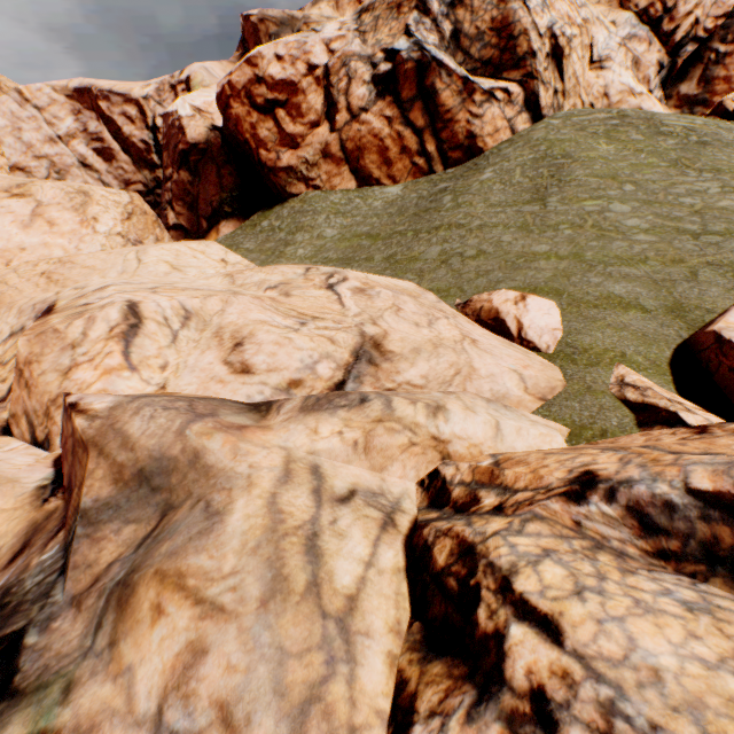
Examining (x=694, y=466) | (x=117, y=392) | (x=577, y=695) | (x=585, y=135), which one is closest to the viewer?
(x=577, y=695)

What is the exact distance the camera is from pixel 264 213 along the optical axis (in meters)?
31.9

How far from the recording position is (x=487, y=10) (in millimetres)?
27984

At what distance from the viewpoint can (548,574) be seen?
323 centimetres

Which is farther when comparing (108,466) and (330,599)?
(108,466)

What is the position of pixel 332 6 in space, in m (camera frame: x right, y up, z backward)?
(-4.20, 43.31, -44.06)

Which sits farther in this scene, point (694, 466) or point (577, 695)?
point (694, 466)

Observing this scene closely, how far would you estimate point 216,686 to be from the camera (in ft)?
10.4

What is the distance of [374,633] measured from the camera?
371 cm

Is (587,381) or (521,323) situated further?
(521,323)

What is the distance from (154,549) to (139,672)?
1232 mm

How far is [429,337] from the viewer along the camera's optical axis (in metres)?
10.2

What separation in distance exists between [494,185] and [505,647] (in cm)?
2535

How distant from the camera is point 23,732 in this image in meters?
3.31

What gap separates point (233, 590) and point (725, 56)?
65252mm

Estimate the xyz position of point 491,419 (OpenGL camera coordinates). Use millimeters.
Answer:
(2302, -965, -6789)

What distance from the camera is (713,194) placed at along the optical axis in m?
17.1

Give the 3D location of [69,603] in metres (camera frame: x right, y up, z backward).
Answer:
(-3.56, -2.84, -4.39)

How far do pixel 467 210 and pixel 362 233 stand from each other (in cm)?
688

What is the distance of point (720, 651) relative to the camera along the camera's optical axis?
249cm

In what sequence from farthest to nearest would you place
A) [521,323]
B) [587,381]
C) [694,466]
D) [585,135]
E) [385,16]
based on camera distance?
1. [385,16]
2. [585,135]
3. [521,323]
4. [587,381]
5. [694,466]

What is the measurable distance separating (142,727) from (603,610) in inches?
156

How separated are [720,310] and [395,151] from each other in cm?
2583
